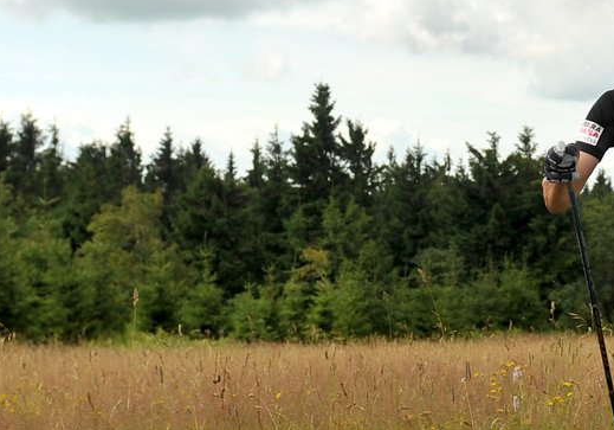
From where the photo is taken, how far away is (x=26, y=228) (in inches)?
2256

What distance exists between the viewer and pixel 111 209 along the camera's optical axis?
62.6m

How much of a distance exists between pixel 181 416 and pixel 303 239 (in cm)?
4901

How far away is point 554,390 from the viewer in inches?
283

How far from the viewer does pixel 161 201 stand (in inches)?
2566

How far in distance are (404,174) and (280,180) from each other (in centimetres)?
1129

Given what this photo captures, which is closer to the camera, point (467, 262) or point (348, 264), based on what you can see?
point (348, 264)

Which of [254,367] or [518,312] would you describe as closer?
[254,367]

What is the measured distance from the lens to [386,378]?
7.55m

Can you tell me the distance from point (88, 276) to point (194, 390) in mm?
27018

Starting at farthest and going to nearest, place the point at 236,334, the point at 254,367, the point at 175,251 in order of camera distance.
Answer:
the point at 175,251
the point at 236,334
the point at 254,367

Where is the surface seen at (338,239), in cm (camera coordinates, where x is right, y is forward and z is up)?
(163, 5090, -127)

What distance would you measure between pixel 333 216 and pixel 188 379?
43632 mm

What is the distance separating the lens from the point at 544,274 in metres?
50.2

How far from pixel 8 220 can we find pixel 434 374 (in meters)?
45.5

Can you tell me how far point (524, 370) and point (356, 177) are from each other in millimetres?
60077

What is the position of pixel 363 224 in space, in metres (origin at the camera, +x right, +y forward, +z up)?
(2.98, 52.29, -0.50)

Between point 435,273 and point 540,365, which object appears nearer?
point 540,365

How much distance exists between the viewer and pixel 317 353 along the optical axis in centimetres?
1086

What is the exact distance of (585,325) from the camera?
8362 millimetres

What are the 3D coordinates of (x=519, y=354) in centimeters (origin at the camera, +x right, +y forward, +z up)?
(195, 897, -128)

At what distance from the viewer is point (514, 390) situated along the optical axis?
706cm

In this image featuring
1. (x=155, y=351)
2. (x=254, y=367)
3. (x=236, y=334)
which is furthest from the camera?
(x=236, y=334)
